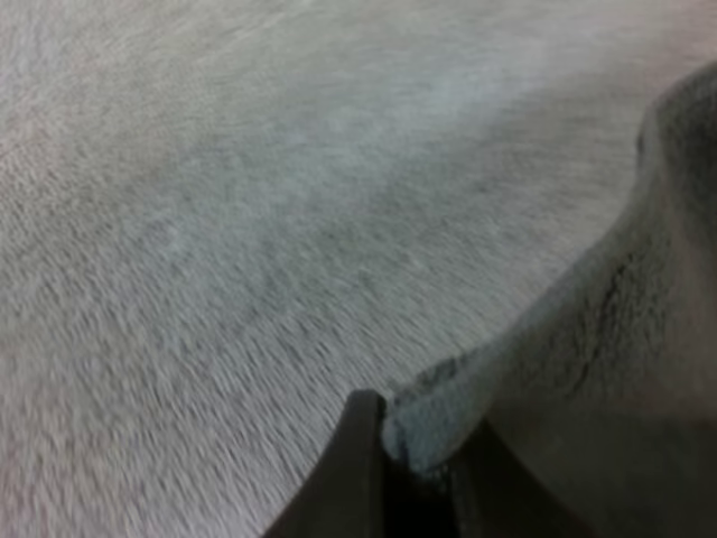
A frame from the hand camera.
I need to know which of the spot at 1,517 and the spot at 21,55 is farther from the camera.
the spot at 21,55
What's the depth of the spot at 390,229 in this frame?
about 24.3 centimetres
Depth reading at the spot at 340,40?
about 25.9 centimetres
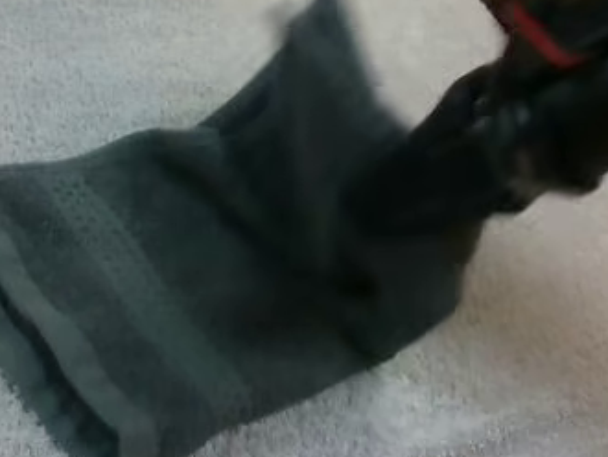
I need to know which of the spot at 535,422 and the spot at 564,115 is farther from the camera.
the spot at 535,422
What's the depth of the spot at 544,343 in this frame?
about 53.6 centimetres
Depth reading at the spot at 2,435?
about 36.2 centimetres
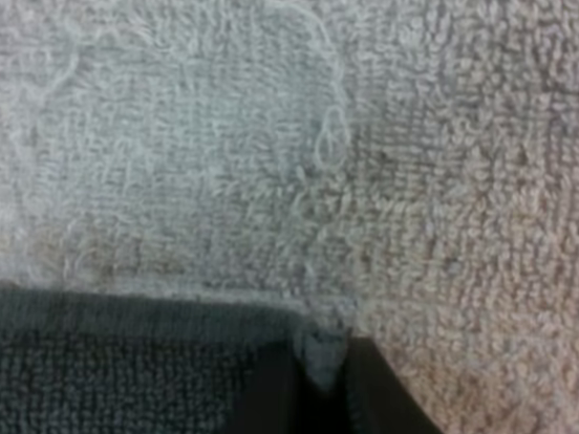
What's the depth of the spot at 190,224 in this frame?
about 11.9 centimetres
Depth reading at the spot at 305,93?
about 11.1 centimetres
